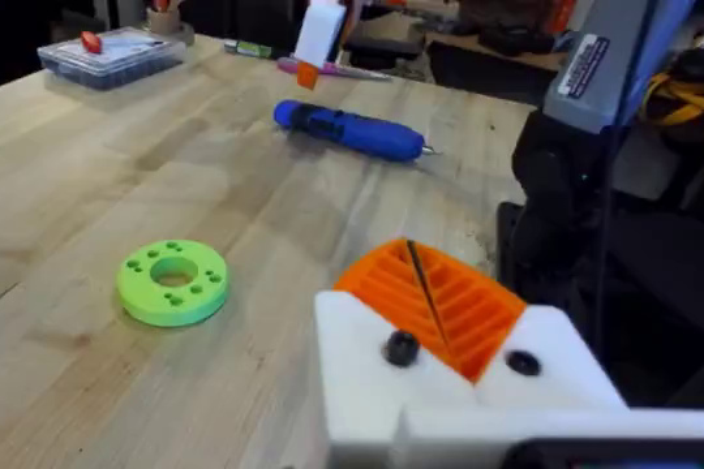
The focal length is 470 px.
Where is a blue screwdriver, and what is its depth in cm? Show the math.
Position in the image: (389, 141)
Edges: (274, 112), (433, 152)
Size in pixels = sqrt((433 - 274)^2 + (152 - 112)^2) = 164 px
Physical size: about 22.5 cm
Depth = focal length * physical size / size in pixels = 470 * 22.5 / 164 = 64.5 cm
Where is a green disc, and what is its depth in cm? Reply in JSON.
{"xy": [174, 272], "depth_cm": 40.4}
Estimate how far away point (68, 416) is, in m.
0.300
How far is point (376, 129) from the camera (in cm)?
59.8
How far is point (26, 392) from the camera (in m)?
0.309
